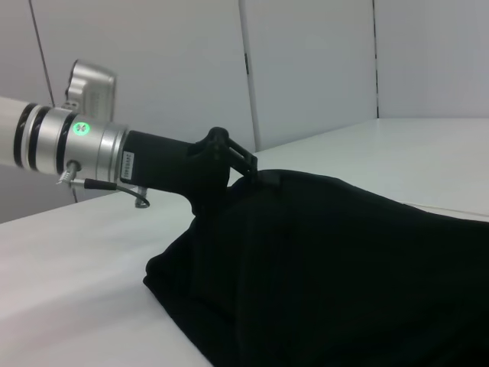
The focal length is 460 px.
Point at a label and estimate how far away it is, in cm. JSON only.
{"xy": [127, 157], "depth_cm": 39.3}
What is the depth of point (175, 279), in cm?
43.0
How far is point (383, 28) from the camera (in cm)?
116.8
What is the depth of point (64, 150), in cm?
38.0
